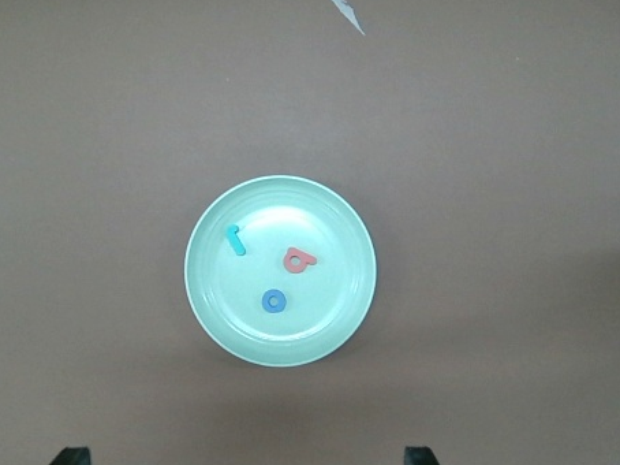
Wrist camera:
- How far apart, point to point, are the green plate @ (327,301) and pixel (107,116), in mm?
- roughly 306 mm
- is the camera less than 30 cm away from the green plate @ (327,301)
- no
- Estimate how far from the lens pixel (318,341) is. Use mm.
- roughly 552 mm
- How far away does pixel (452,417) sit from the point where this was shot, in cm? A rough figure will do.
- roughly 57 cm
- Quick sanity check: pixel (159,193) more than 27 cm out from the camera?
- yes
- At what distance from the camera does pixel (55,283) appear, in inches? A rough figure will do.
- roughly 22 in
